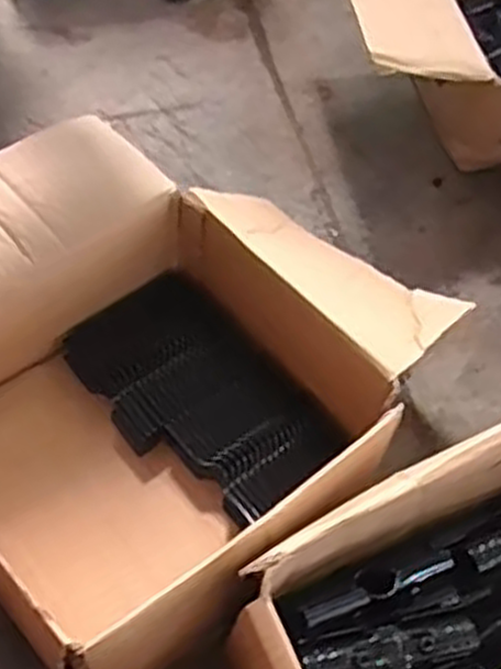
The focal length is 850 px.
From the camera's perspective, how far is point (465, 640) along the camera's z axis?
62.3 centimetres

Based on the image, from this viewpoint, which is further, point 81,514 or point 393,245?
point 393,245

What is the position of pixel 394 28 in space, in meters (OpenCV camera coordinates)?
(0.146, -0.310, 0.882)

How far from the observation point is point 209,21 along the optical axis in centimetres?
112.9

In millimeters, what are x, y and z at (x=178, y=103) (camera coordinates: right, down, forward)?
(-87, -275, 1034)

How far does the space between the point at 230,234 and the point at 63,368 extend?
0.20 meters

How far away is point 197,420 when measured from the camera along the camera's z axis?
77.4cm

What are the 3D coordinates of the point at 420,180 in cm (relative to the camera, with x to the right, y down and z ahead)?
(19.3, -17.5, 98.5)

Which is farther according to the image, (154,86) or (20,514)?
(154,86)

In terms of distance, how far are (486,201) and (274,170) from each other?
24.3 centimetres

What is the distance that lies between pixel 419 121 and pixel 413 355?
1.394ft

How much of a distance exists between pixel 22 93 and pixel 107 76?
0.10m

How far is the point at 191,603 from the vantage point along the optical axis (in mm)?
609

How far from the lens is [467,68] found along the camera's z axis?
0.89 m

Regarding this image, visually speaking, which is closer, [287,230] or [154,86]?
[287,230]

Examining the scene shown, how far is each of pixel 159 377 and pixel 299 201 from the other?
28.8 cm

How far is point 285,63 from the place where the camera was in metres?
1.09

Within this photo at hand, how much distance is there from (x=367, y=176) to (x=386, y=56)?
16.7 centimetres

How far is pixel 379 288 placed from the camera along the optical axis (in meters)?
0.79

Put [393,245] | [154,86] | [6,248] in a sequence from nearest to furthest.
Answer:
[6,248], [393,245], [154,86]

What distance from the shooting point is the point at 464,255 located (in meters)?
0.94

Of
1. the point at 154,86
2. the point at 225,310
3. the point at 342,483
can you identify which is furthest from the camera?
the point at 154,86

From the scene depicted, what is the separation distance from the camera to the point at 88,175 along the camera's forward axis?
78.5cm
